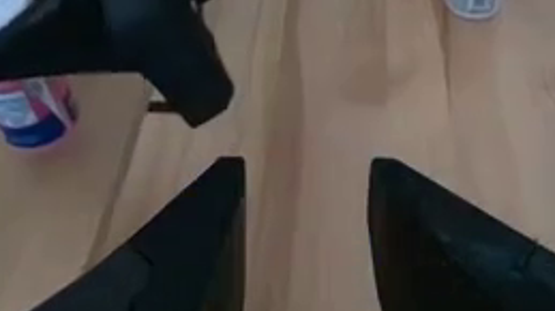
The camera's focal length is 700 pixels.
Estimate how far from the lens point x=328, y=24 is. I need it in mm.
626

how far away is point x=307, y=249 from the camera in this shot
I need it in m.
0.477

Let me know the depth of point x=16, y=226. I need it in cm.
32.3

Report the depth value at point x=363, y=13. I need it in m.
0.631

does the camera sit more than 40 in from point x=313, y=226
No

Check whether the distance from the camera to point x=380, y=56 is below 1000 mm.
Yes

